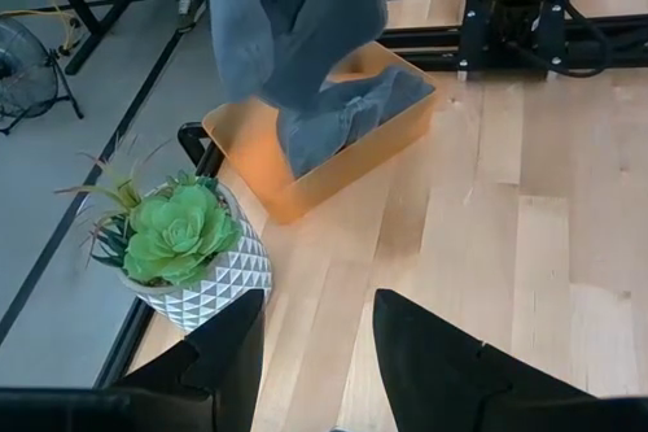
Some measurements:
Q: What is the remaining forward travel for the fingers to reach the plant? Answer in cm. Roughly is fine. Spell it out.
A: Twenty-four centimetres.
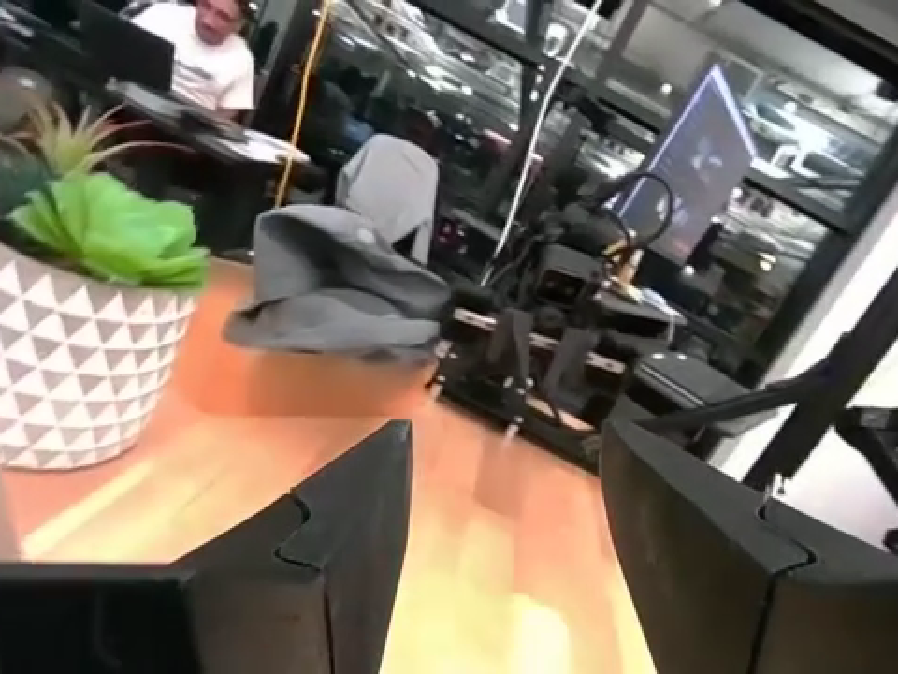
Q: What is the remaining forward travel for the fingers to reach the plant located at column 111, row 234? Answer in cm. Roughly is fine. Spell it out.
A: Twenty-four centimetres.
